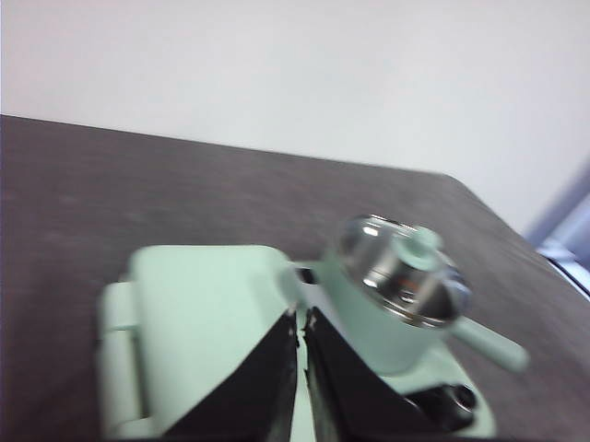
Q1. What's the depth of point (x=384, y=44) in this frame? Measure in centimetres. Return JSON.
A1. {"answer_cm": 82}

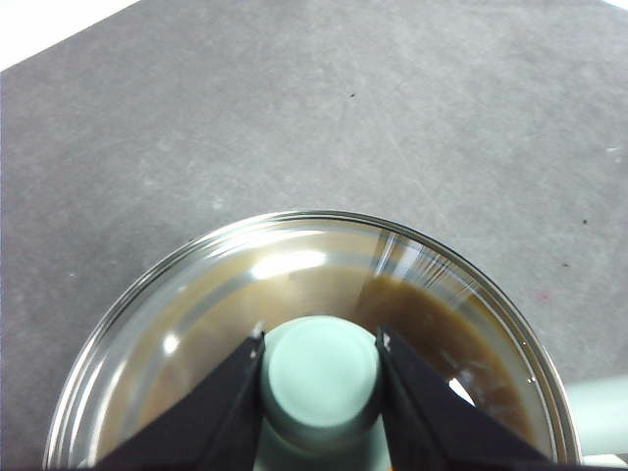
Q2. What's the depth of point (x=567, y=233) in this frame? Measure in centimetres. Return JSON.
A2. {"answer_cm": 37}

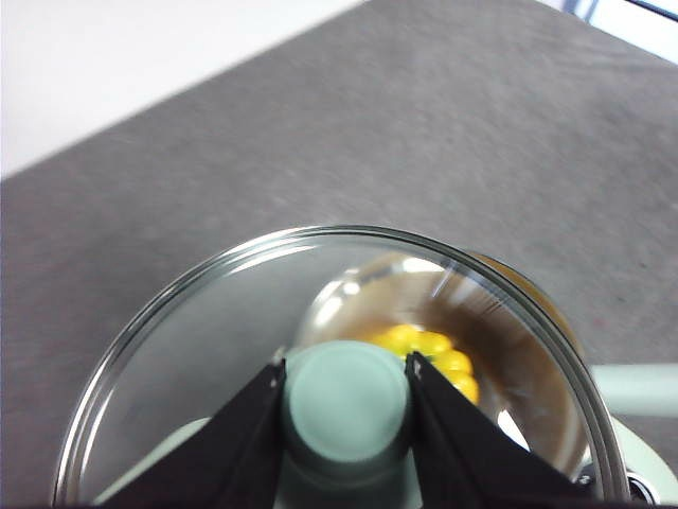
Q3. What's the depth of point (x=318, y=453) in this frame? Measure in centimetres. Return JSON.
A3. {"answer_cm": 10}

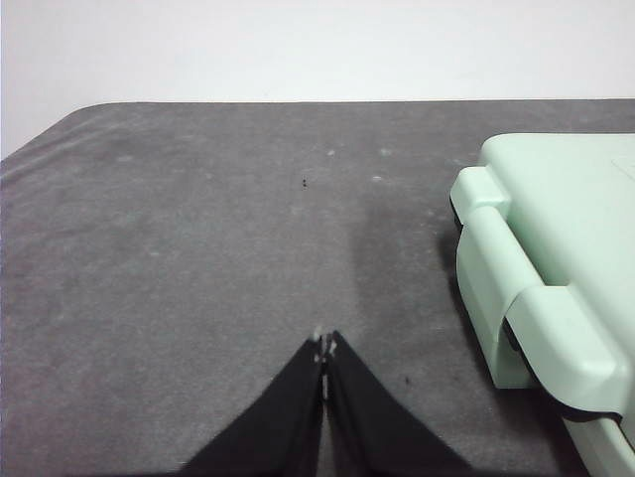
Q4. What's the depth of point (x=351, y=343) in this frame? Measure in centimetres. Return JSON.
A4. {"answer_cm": 28}

